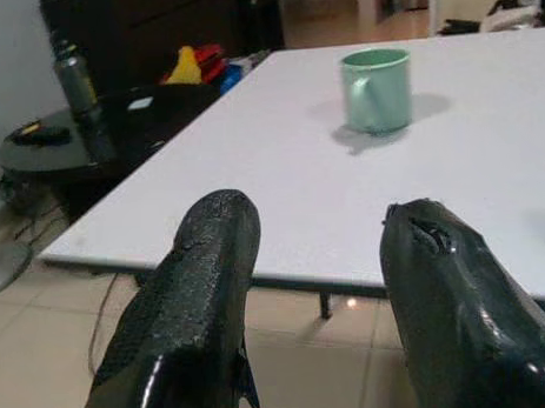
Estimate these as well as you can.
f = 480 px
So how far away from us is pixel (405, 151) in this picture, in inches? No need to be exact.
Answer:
Roughly 19 in.
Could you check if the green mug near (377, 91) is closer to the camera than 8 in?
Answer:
No.
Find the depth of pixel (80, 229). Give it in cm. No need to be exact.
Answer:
That's 47 cm.
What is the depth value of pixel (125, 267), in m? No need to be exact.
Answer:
I'd say 0.40 m.
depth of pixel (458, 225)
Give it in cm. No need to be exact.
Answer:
Estimated at 8 cm.
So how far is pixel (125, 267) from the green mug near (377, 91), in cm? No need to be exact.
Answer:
That's roughly 30 cm.
